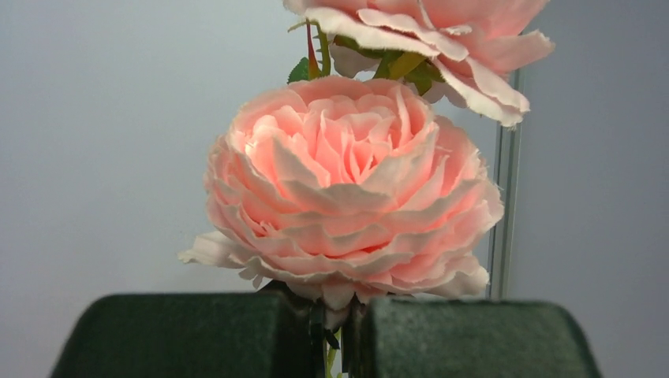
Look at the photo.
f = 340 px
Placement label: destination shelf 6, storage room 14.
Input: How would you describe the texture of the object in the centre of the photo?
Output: Layered and ruffled
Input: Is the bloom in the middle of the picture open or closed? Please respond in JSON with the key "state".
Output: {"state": "open"}
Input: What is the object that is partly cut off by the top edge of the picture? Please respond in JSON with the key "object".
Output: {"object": "pink flower"}
Input: Camera-to-spot at pixel <362, 271> range? A rough figure will do.
Output: 3 inches
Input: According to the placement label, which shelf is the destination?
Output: The destination is shelf 6.
Input: Please verify whether the lens is less than 7 inches from the pink rose at pixel <351, 189>. Return a boolean.
Output: true
